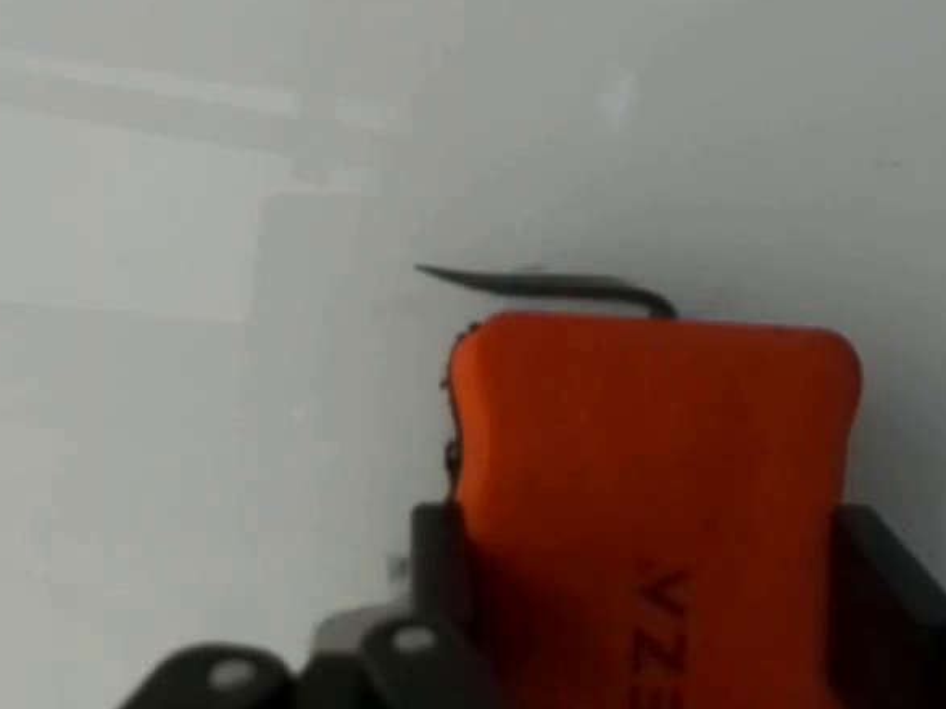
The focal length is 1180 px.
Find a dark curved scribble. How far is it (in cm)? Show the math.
Position in the image: (550, 284)
Edge pixels: (416, 268), (670, 301)
Size in pixels = sqrt((670 - 416)^2 + (301 - 268)^2) = 256 px
Actual size: about 4.0 cm
Distance from the camera = focal length * actual size / size in pixels = 1180 * 4.0 / 256 = 18.4 cm
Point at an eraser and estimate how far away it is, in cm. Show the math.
Position in the image: (663, 416)
Edge pixels: (453, 553), (830, 549)
Size in pixels = sqrt((830 - 453)^2 + (553 - 549)^2) = 377 px
Actual size: about 5.1 cm
Distance from the camera = focal length * actual size / size in pixels = 1180 * 5.1 / 377 = 16.0 cm
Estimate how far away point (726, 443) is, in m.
0.159
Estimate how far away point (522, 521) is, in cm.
15.6
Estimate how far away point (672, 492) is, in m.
0.158
